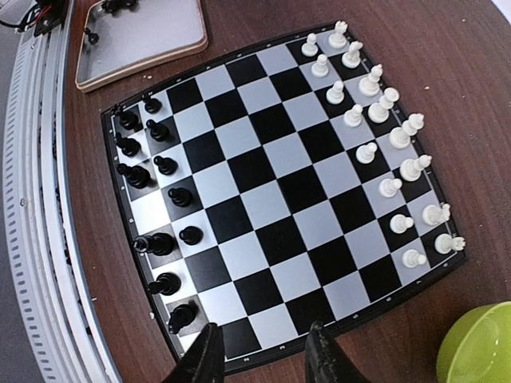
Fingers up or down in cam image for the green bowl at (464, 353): Down
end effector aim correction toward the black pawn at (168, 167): Left by 80 mm, up by 16 mm
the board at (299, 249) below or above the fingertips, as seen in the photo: Above
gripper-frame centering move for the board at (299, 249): Right by 29 mm, down by 40 mm
